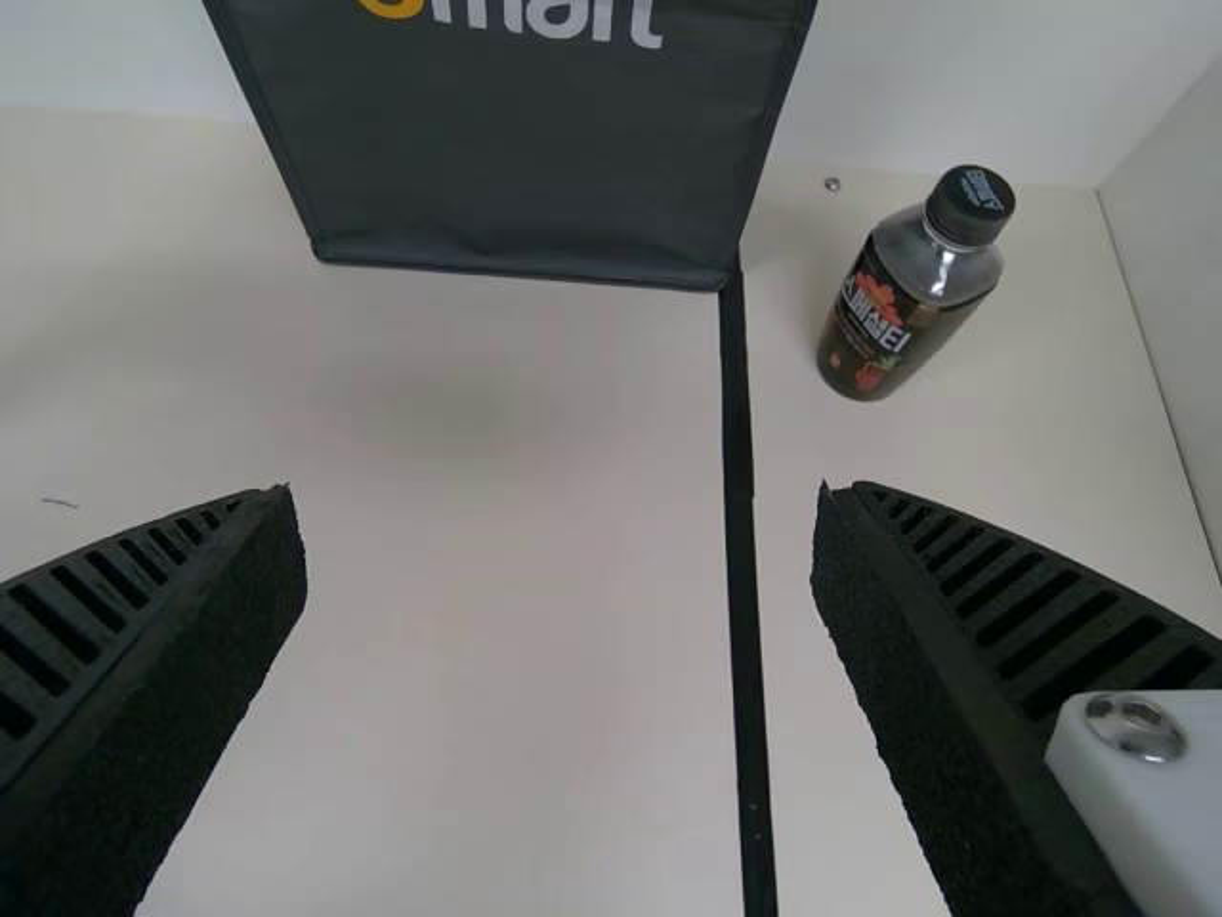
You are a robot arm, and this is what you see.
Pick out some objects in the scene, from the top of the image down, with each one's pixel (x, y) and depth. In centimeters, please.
black fabric bag: [590, 140]; 42.9 cm
dark plastic bottle: [925, 268]; 39.5 cm

